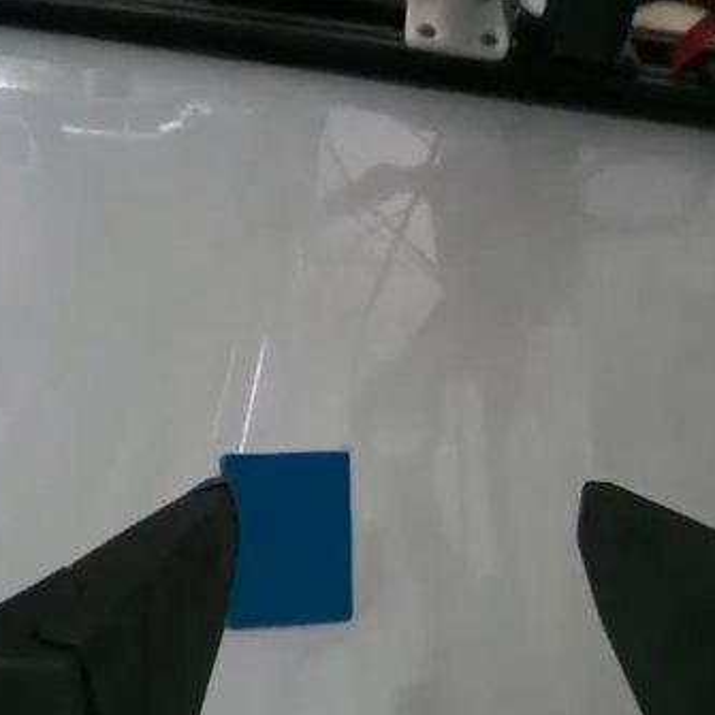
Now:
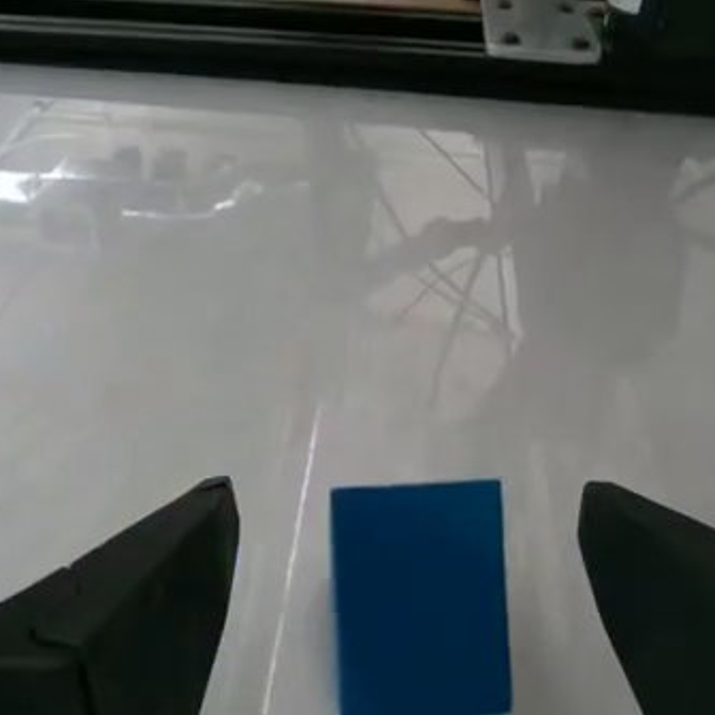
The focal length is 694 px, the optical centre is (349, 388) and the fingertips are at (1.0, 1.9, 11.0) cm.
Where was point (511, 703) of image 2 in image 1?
[352, 610]
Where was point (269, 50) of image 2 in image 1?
[198, 24]
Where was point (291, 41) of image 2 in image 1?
[219, 18]
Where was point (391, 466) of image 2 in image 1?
[330, 398]
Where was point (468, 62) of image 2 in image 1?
[387, 51]
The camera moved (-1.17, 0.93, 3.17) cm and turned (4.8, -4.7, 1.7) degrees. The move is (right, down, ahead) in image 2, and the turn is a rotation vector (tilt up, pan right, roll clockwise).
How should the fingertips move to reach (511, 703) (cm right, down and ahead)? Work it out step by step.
Same point in image 1: (352, 610)
Lens distortion: small
Without the rotation = (352, 610) rotated by (-4.8, 4.7, -1.7) degrees = (418, 676)
Disparity in x = 418 - 511 = -93 px
Pixels from centre = 418 - 349 = 69 px
Depth = (focal length × move right - pixels from centre × move ahead) / disparity = (694 × (-1.17) - 69 × 3.17) / (-93) = (-811.98 - 218.73) / (-93) = -1030.71 / (-93) = 11.1 cm
Right of the camera = (x - centre x) × depth / focal length = (511 - 349) × 11.1 / 694 = 2.6 cm
Down from the camera = (y - centre y) × depth / focal length = (703 - 388) × 11.1 / 694 = 5.0 cm
Offset = (right, down, depth) - fingertips = (2.6, 5.0, 11.1) - (1.0, 1.9, 11.0) = (1.6, 3.1, 0.1) cm
Would closing now pinch that exact spot? no
